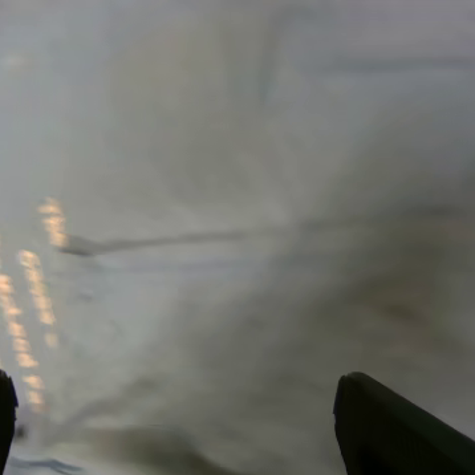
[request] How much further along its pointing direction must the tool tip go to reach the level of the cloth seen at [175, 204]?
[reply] 9.7 centimetres
